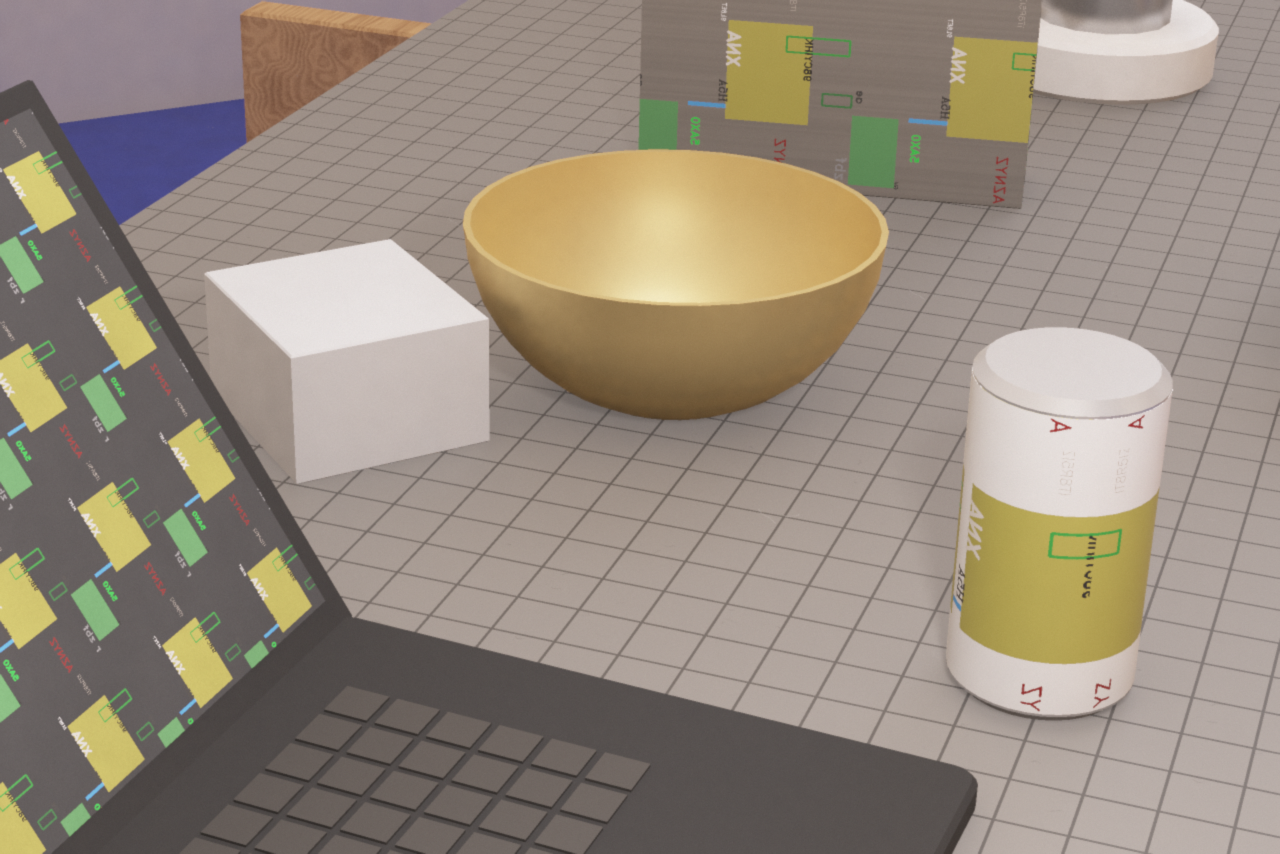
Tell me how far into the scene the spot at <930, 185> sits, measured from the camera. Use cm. 127.9 centimeters.
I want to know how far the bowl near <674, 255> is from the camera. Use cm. 112.8 centimeters.
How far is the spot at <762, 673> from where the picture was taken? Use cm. 85.9 centimeters.
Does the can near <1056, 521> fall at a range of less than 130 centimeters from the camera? Yes.
